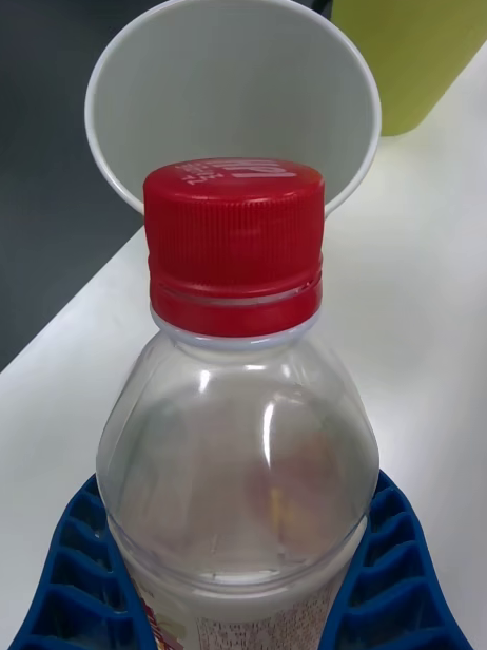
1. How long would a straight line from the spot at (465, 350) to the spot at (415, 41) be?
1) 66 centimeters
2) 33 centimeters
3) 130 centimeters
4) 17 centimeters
2) 33 centimeters
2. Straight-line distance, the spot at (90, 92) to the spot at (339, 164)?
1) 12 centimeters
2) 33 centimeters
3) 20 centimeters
3) 20 centimeters
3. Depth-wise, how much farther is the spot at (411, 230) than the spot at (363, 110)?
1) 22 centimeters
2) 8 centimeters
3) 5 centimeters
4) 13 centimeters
1) 22 centimeters
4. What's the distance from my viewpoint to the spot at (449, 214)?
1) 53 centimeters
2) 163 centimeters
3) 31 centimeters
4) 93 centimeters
1) 53 centimeters
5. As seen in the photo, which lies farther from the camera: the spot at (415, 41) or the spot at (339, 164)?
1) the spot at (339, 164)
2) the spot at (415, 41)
2) the spot at (415, 41)
